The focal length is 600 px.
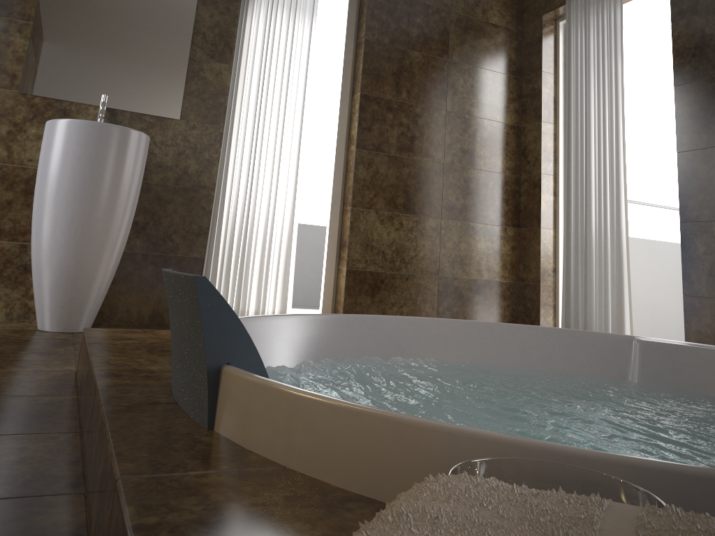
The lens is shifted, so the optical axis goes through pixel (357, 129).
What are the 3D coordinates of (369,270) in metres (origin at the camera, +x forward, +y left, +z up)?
(3.57, -0.07, -0.83)

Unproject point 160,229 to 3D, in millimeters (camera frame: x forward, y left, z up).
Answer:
(3106, 1012, -515)

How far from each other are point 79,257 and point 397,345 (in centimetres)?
143

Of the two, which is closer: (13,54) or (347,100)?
(13,54)

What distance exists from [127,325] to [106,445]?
2.40 meters

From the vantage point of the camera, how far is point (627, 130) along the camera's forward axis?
13.3 feet

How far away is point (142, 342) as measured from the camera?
1.62 meters

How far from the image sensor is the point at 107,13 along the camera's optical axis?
317cm

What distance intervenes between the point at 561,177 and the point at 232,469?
12.0 ft

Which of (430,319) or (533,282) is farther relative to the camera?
(533,282)

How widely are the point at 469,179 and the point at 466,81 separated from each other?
0.67m

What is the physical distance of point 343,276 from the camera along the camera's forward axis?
11.6 feet

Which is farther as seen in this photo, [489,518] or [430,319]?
[430,319]

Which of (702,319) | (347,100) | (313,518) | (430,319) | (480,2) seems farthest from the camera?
(480,2)

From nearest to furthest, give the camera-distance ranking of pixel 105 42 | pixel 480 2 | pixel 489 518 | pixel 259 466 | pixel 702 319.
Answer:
pixel 489 518, pixel 259 466, pixel 702 319, pixel 105 42, pixel 480 2

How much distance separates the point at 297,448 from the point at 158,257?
2.56 m

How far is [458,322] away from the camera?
2.18m

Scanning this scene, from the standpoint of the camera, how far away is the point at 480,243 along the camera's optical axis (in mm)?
3937

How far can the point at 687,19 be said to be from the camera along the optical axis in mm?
3189

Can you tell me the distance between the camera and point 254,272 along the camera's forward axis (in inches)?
129

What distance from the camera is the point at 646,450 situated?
1.09 meters

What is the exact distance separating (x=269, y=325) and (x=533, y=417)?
76 centimetres

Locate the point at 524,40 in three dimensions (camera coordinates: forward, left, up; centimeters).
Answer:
(439, -122, 65)
